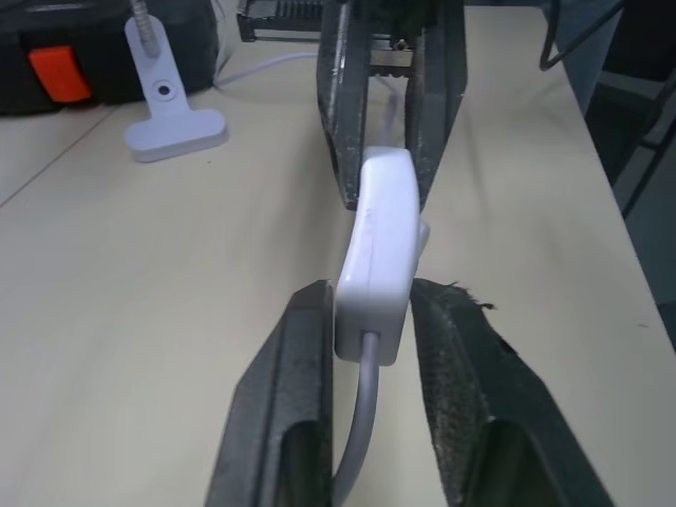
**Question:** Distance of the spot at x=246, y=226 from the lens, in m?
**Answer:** That's 0.250 m.

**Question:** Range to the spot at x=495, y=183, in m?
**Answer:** Estimated at 0.269 m.

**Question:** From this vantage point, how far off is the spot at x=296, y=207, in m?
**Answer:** The camera is 0.259 m from the spot at x=296, y=207.

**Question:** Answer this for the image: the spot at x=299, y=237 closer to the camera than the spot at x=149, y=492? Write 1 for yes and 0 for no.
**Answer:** 0

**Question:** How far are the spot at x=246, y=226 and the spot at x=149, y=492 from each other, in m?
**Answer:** My estimate is 0.145 m.

